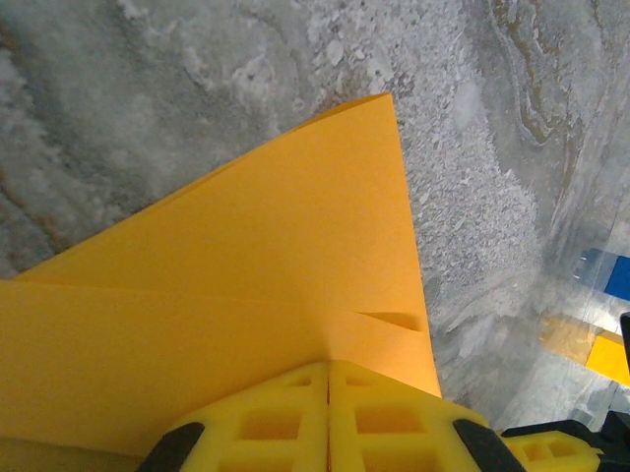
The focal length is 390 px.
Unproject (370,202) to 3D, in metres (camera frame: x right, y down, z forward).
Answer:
(0.011, -0.008, 0.084)

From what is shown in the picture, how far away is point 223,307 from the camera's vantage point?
6.9cm

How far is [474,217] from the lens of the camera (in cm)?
12.2

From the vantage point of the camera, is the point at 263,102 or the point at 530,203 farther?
the point at 530,203

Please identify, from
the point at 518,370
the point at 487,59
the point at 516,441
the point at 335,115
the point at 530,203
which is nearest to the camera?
the point at 335,115

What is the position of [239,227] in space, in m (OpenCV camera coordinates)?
(-0.014, -0.002, 0.067)

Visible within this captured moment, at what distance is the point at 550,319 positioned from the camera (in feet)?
0.716

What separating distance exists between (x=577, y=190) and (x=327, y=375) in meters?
0.167

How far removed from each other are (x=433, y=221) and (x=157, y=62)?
7.9 cm

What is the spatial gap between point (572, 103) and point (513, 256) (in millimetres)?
63

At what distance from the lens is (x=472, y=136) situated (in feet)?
0.351

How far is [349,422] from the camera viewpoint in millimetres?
63

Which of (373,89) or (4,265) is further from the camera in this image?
(373,89)

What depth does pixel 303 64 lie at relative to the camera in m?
0.065

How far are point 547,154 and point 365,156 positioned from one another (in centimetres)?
10.4

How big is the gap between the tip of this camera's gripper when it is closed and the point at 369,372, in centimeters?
1.6

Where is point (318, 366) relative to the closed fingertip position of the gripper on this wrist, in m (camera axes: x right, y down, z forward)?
(-0.002, -0.006, -0.008)

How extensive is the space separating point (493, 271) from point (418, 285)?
5.4 cm

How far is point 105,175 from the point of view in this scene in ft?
0.166

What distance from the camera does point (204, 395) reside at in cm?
7.3

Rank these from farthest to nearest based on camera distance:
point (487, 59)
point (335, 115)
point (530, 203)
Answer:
point (530, 203) → point (487, 59) → point (335, 115)

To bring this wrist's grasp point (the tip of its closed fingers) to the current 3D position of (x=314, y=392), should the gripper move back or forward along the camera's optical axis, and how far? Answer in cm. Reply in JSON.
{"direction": "back", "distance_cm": 2.0}

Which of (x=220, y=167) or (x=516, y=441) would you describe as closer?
(x=220, y=167)

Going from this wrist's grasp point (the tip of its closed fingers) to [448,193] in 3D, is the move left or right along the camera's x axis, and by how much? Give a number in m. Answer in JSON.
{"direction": "right", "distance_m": 0.034}

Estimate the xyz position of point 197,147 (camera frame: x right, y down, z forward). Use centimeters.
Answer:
(-1.8, -1.3, 5.8)

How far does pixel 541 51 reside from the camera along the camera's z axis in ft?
0.392
